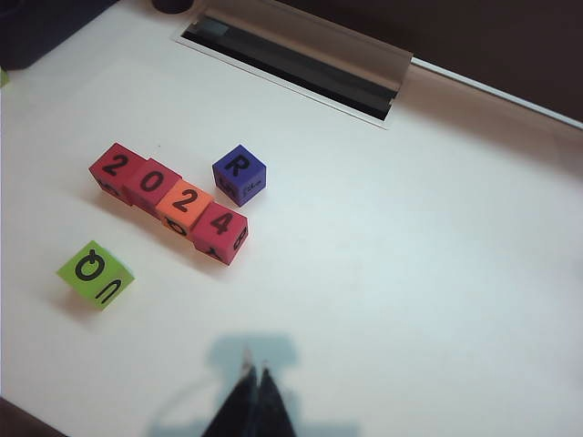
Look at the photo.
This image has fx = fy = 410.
(1) Which of the two, the surface at column 346, row 176 or the green block @ column 96, row 274, is further from the camera?
Solution: The surface at column 346, row 176
(2) Tell me if the surface at column 241, row 330 is farther away than the surface at column 208, row 103. Reply YES or NO.
Solution: NO
(3) Please compute the straight-line distance between the purple block @ column 239, row 174 and the surface at column 208, row 103. (Unit: mm)
Solution: 178 mm
(4) How far does the white worktop @ column 410, row 228 sit from the green block @ column 96, row 274? (Unit: mm)
Solution: 401 mm
(5) Tell me the distance from the viewpoint to the white worktop @ column 410, row 228. (Unit: mm)
Solution: 577 mm
(6) Between the surface at column 346, row 176 and the surface at column 40, row 198, what's the distance? (Unit: mm)
Solution: 418 mm
(7) Estimate depth: the purple block @ column 239, row 174. (Unit: mm)
Solution: 536 mm
